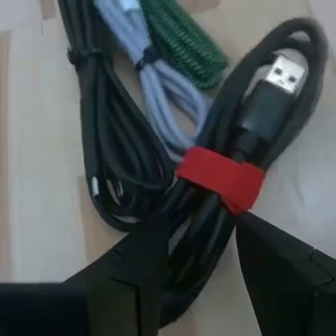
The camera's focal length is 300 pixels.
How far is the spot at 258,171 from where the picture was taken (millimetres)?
107 millimetres
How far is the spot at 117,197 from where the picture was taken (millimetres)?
124 millimetres
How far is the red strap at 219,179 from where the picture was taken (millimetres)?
103 millimetres
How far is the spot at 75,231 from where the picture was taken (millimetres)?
138 millimetres
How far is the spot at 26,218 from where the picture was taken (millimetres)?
143 millimetres
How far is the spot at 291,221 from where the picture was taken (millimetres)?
123 millimetres
